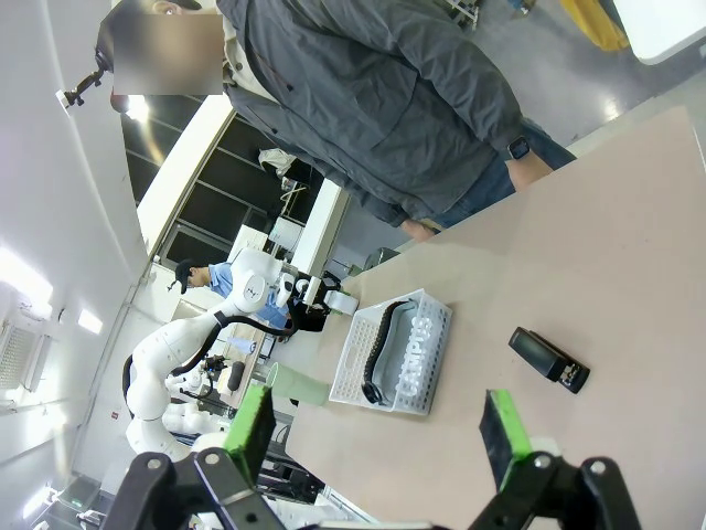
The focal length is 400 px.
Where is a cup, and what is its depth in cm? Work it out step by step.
Position in the image: (290, 383)
Opposite edges: (268, 375), (325, 400)
Apparent size = √((325 - 268)² + (400 - 375)²) = 62 px
Actual size ≈ 16.7 cm
Distance = focal length · actual size / apparent size = 400 · 16.7 / 62 = 107.7 cm
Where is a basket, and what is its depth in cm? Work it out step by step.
Position in the image: (417, 364)
Opposite edges: (378, 410), (405, 295)
Apparent size = √((405 - 378)² + (410 - 295)²) = 118 px
Actual size ≈ 21.0 cm
Distance = focal length · actual size / apparent size = 400 · 21.0 / 118 = 71.2 cm
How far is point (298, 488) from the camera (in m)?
2.505
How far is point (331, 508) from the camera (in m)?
0.998
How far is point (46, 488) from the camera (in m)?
2.904
